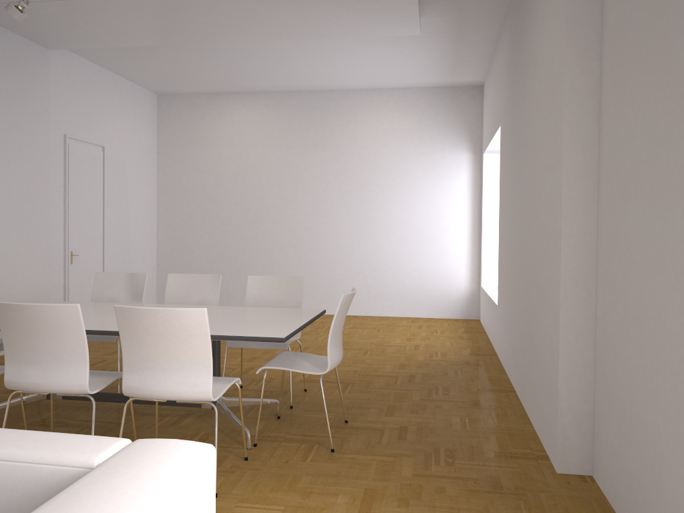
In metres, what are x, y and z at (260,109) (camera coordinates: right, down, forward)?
(-1.30, -2.14, 9.38)

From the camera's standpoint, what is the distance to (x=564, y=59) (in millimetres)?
3166

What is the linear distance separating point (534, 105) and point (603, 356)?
1903mm

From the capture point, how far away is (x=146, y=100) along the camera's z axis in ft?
30.5

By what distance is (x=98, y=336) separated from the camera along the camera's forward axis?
458cm

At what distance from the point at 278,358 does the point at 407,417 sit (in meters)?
1.05

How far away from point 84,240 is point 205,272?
2272 millimetres

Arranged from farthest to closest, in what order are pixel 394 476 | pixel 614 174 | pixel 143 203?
pixel 143 203 > pixel 394 476 > pixel 614 174

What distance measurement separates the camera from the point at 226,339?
325 centimetres

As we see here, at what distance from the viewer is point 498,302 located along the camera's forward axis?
6.28m

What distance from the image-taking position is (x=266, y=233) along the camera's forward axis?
9.41 metres

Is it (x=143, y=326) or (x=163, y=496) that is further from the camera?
(x=143, y=326)

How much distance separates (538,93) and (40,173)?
5.36 meters

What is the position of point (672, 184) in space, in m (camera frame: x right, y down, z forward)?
(1.20, -0.22, 2.15)

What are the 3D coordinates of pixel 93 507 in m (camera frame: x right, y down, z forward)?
(-0.39, 0.42, 0.94)

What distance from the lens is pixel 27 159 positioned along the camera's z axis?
637 centimetres

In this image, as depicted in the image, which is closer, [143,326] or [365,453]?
[143,326]

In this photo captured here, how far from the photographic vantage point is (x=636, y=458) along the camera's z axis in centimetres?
250

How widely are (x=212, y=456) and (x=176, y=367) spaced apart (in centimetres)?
178

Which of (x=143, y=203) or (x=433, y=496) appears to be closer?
(x=433, y=496)

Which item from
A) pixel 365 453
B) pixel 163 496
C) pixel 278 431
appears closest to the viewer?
pixel 163 496

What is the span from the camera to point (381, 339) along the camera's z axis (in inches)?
282

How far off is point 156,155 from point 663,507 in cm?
890
